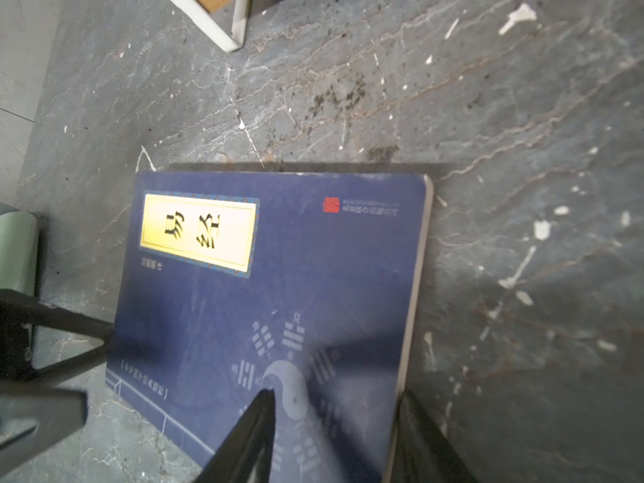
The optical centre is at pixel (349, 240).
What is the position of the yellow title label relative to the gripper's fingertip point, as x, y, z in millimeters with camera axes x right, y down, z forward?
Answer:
(-67, -58, 48)
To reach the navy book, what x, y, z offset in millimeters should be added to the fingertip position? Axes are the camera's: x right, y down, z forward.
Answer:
(-27, -31, 23)
